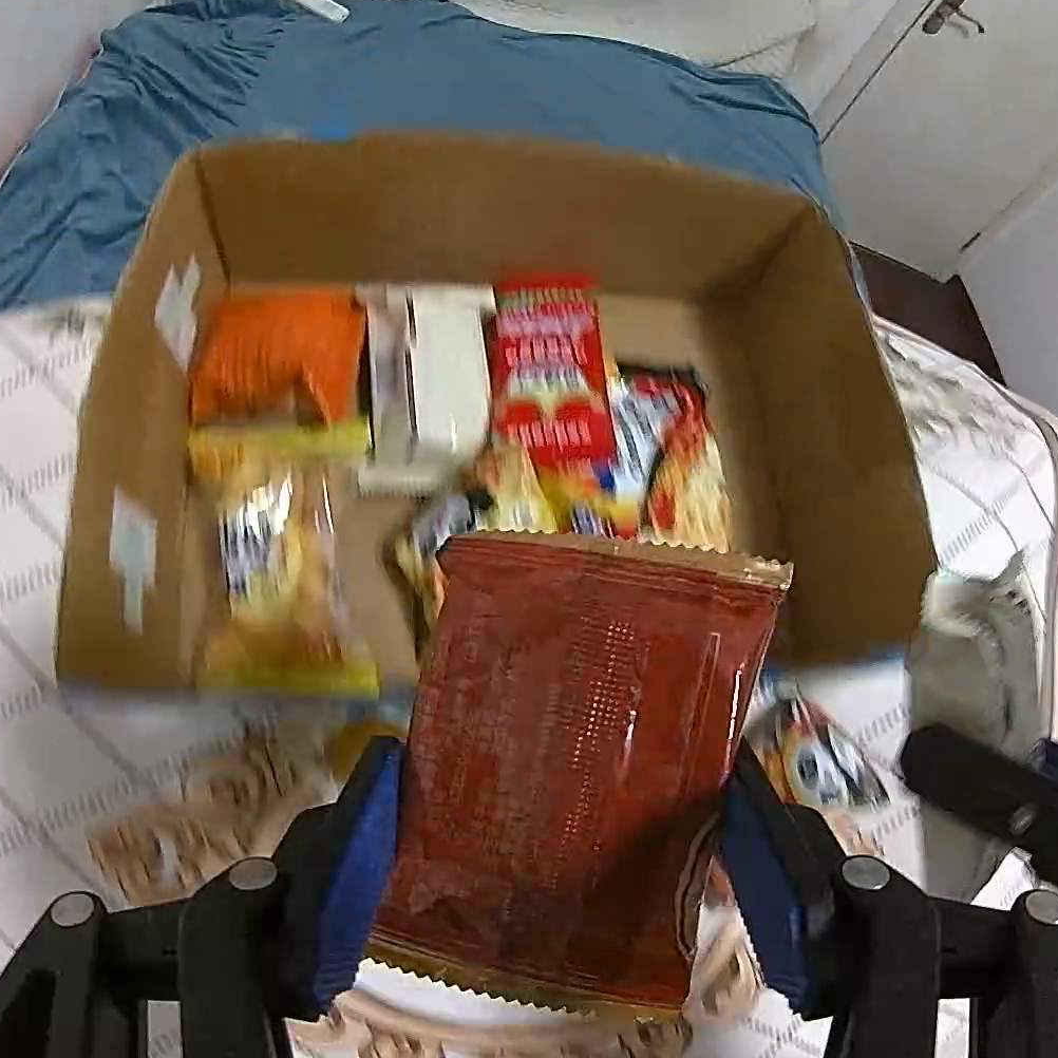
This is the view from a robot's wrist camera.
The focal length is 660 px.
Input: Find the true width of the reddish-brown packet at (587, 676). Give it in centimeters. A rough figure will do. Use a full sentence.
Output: To fit around the reddish-brown packet at (587, 676), the fingers should spread 5 cm.
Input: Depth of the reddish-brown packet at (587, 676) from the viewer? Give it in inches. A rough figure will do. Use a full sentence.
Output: In camera coordinates, the reddish-brown packet at (587, 676) has a depth of 4 in.
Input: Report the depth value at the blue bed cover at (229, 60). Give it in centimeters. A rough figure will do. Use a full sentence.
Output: The camera sees the blue bed cover at (229, 60) at a depth of 78 cm.
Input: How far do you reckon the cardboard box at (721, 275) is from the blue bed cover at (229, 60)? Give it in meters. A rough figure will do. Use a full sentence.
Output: From the cardboard box at (721, 275) to the blue bed cover at (229, 60) it is 1.07 m.
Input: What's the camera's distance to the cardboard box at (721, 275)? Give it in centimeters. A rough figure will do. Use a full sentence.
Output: The cardboard box at (721, 275) is at a depth of 36 cm.
